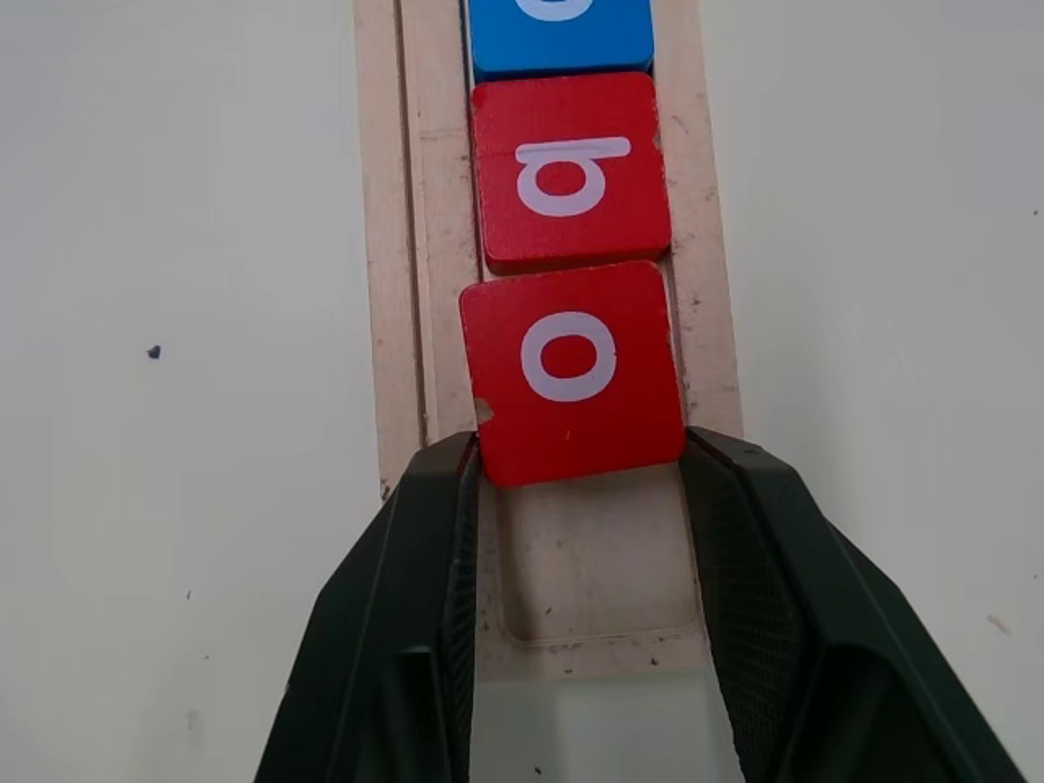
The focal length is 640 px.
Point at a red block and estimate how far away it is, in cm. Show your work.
Position in the image: (575, 379)
Edges: (558, 273), (587, 473)
Apparent span = sqrt((587 - 558)**2 + (473 - 273)**2) = 202 px
Physical span ~ 2.9 cm
Distance = focal length * physical span / apparent span = 640 * 2.9 / 202 = 9.2 cm
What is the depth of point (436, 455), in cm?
8.8
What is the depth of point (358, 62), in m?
0.12
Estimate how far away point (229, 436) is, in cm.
11.3
